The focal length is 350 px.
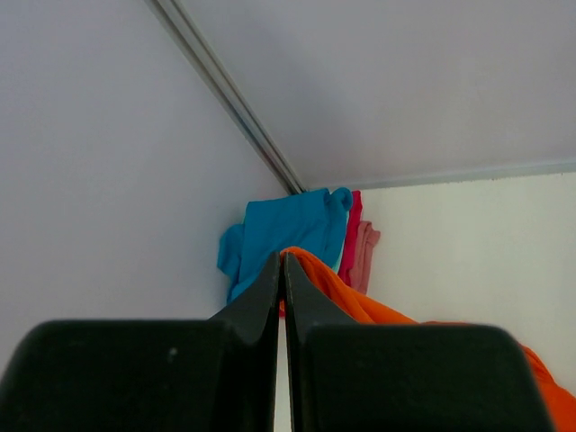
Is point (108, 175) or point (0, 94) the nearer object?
point (0, 94)

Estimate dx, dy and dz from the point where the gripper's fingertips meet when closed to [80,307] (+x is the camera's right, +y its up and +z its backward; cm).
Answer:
(-22.4, -7.9, -23.2)

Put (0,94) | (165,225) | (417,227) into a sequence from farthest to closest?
(417,227) > (165,225) > (0,94)

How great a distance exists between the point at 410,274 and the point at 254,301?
54.1cm

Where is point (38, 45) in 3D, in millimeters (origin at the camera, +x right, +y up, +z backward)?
(-252, 174, -352)

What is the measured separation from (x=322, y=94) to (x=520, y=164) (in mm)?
359

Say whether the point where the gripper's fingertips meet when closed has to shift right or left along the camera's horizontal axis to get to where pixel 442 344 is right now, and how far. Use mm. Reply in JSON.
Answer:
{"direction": "right", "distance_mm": 18}

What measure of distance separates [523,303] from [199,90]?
57.2 centimetres

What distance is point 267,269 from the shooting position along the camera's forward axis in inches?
4.82

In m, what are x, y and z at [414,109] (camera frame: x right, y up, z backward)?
(0.198, 0.171, -0.555)

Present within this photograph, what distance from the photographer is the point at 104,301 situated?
406 millimetres

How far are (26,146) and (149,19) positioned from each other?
250 millimetres

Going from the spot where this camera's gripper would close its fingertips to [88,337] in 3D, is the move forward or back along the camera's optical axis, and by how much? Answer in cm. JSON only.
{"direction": "back", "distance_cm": 11.6}

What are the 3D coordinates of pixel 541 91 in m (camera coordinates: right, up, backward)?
(0.348, 0.174, -0.481)

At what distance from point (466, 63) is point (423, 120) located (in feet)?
0.367

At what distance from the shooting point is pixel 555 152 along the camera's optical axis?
1.846 feet

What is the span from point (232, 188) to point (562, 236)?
518 mm

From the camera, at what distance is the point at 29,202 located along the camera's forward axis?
0.341 meters

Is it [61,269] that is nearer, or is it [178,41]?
[61,269]

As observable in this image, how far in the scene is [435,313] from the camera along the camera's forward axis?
0.534m

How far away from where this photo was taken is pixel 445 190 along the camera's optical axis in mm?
640

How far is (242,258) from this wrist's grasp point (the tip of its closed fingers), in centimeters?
42.8

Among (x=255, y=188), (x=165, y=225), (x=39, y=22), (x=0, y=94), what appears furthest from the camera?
(x=255, y=188)

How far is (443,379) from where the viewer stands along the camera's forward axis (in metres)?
0.030

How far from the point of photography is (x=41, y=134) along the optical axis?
0.353 meters

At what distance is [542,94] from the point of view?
48.4 cm
